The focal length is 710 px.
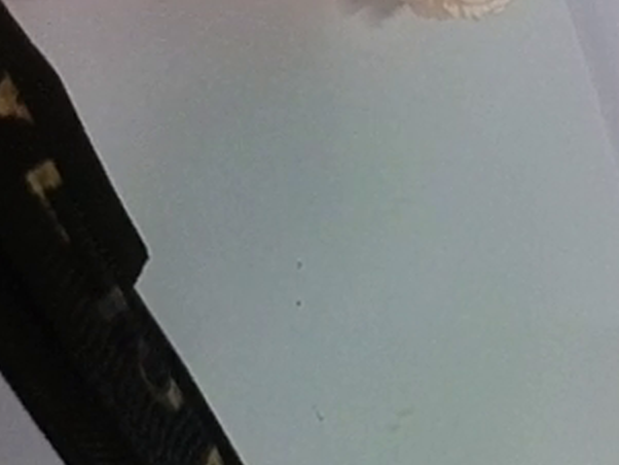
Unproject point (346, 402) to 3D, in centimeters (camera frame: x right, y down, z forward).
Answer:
(1.3, 6.3, 25.7)

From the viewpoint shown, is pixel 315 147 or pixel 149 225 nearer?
pixel 149 225

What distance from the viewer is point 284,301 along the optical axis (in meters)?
0.238

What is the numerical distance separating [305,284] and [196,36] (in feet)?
0.302

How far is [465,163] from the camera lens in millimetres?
347

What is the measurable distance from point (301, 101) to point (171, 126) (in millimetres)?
61

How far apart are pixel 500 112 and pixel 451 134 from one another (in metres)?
0.064

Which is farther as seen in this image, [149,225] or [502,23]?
[502,23]

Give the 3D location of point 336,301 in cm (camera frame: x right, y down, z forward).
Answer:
(1.0, 2.5, 25.9)

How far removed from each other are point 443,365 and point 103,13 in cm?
20.9

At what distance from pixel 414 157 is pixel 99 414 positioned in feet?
0.870

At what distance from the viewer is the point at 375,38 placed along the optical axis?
0.295m

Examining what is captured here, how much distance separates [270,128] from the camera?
0.242 m

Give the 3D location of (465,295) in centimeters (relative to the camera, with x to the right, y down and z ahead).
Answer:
(7.5, 3.0, 33.5)

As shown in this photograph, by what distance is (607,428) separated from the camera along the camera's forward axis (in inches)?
19.33

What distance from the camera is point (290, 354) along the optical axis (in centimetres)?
23.8

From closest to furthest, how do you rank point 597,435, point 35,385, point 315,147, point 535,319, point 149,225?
point 35,385, point 149,225, point 315,147, point 535,319, point 597,435

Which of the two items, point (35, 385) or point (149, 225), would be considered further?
point (149, 225)

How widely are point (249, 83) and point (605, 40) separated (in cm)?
43.8

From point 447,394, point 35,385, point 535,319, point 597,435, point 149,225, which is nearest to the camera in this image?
point 35,385

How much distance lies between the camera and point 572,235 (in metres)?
0.458

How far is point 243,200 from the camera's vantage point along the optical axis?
0.229 meters

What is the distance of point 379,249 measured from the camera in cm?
28.3
